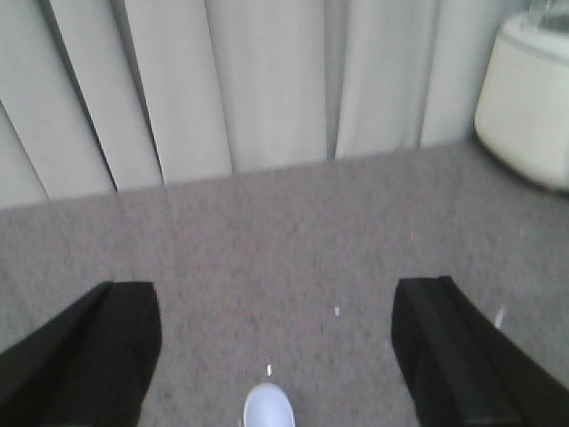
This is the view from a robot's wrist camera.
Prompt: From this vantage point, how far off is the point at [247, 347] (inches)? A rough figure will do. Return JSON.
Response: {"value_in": 17}

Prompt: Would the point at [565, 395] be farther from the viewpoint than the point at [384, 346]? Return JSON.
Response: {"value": false}

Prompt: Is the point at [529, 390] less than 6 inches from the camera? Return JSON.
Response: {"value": true}

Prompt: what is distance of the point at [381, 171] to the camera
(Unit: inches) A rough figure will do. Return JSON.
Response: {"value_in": 25}

